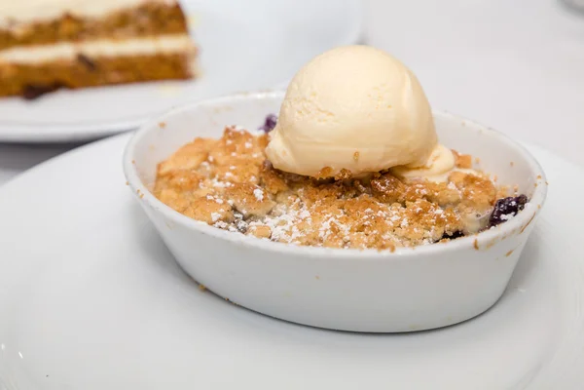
Distance from the crumble dessert near (325, 203) to the scoop of vanilla ice cream near (351, 116)?
A: 0.052 m
B: 0.031 m
C: 0.019 m
Answer:
B
How far would I have to move to get from the spot at (548, 232) to the spot at (318, 303) in a straight line?
A: 0.097 m
B: 0.184 m
Answer:
A
Measure the straight-line distance from the spot at (170, 218) to the spot at (147, 321).
A: 0.022 m
B: 0.037 m
Answer:
B
The crumble dessert near (325, 203) is how far from the camera?
A: 0.567 m
B: 0.334 m
Answer:
B
How much distance separates the camera from the spot at (318, 303)?
A: 0.119 m
B: 0.509 m
C: 0.313 m
D: 0.193 m
Answer:
C
For this image, determine the depth of the scoop of vanilla ice cream.
A: 0.331 m
B: 0.476 m
Answer:
A
Work out how far the spot at (147, 321) is from the camera's viewpoint.
A: 0.607 m
B: 0.328 m
Answer:
B
From this vantage point, how far off is the spot at (170, 218)?
A: 0.322 m
B: 0.172 m
Answer:
A
